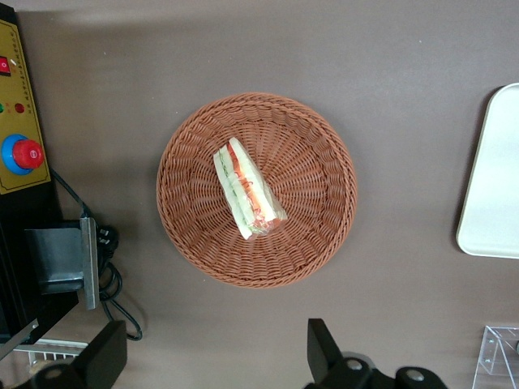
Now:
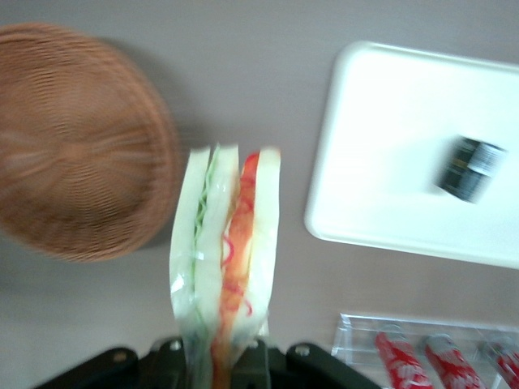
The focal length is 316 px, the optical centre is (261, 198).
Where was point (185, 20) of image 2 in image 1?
[357, 75]
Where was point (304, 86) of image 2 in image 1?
[456, 121]
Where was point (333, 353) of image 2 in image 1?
[476, 367]
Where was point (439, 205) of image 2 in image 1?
out of view
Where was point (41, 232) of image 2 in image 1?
[223, 260]
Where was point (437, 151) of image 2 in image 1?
out of view
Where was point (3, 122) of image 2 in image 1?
[199, 168]
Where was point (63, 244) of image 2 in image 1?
[242, 270]
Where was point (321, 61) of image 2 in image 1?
[472, 99]
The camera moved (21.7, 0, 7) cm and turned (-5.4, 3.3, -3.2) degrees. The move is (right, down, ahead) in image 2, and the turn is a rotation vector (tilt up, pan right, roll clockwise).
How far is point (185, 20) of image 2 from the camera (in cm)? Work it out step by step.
In image 1: (357, 75)
Lens distortion: small
Without the rotation = (357, 75) rotated by (5.4, -3.3, 3.2) degrees = (349, 47)
Shift in x = 349 - 185 = 164 px
Pixels from centre = 349 - 261 = 88 px
Depth = (focal length · move right - pixels from centre · move ahead) / shift = (316 · 21.7 - 88 · 7) / 164 = (6857.2 - 616) / 164 = 6241.2 / 164 = 38.1 cm
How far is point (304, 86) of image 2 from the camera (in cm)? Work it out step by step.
In image 1: (456, 121)
Lens distortion: small
Without the rotation = (456, 121) rotated by (5.4, -3.3, 3.2) degrees = (441, 102)
Shift in x = 441 - 304 = 137 px
Pixels from centre = 441 - 261 = 180 px
Depth = (focal length · move right - pixels from centre · move ahead) / shift = (316 · 21.7 - 180 · 7) / 137 = (6857.2 - 1260) / 137 = 5597.2 / 137 = 40.9 cm
